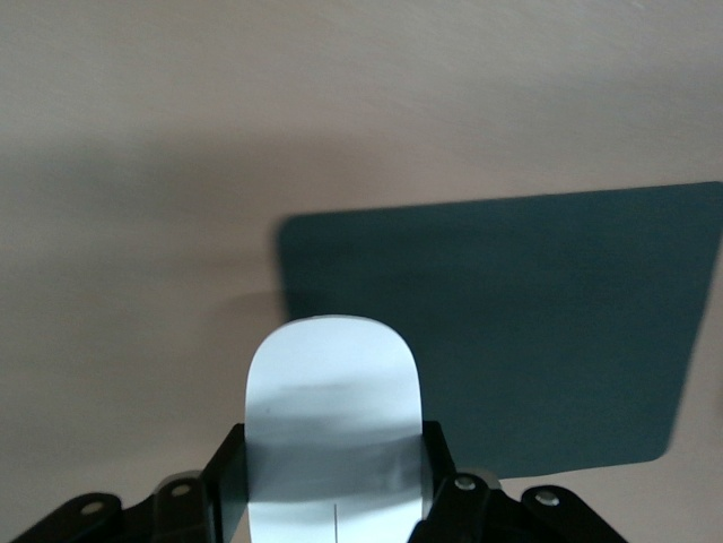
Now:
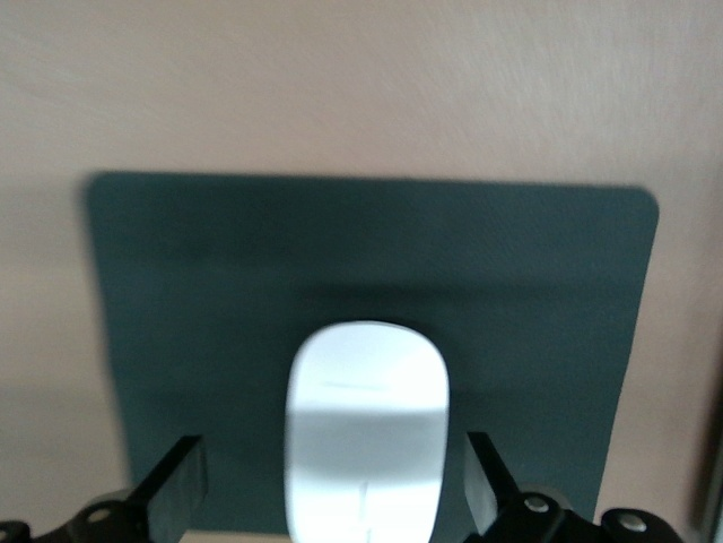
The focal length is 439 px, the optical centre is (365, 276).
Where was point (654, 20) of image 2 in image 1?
out of view
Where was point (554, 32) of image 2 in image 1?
[662, 62]
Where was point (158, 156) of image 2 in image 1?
[340, 193]
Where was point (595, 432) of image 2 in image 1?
[677, 362]
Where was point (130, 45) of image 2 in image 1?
[319, 103]
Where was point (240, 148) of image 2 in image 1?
[410, 179]
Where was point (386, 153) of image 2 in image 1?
[529, 170]
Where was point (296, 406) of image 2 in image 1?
moved
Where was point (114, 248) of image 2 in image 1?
[299, 273]
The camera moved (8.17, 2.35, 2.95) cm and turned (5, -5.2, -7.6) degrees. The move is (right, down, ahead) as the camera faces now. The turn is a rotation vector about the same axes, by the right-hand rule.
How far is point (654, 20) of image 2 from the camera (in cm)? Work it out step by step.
Match in image 1: out of view, so can't triangulate
Estimated depth ~ 13.2 cm
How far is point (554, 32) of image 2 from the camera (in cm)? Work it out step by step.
Match in image 1: (662, 62)
Lens distortion: small
Without the rotation = (662, 62) rotated by (-5, 5.2, 7.6) degrees = (737, 139)
Parallax in x = 737 - 554 = 183 px
Pixels from centre = 737 - 365 = 372 px
Depth = (focal length * move right - pixels from centre * move ahead) / parallax = (439 * 8.17 - 372 * 2.95) / 183 = (3586.63 - 1097.4) / 183 = 2489.23 / 183 = 13.6 cm
